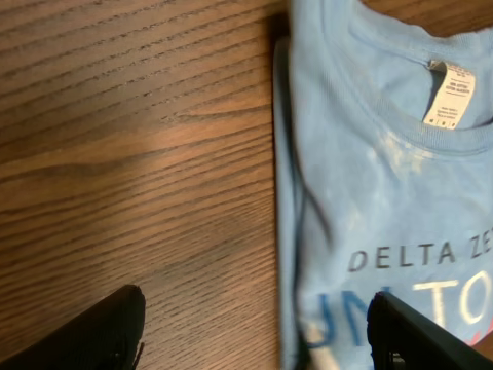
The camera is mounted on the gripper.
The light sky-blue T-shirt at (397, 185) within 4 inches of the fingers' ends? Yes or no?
No

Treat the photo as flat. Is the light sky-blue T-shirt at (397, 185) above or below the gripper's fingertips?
Above

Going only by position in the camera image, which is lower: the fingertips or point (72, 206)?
The fingertips

